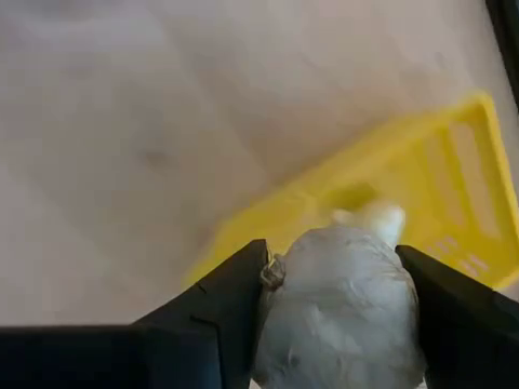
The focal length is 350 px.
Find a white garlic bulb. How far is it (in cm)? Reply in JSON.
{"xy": [341, 308], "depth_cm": 7.6}
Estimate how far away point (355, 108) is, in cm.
19.7
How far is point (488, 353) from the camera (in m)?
0.064
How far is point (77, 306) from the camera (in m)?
0.187
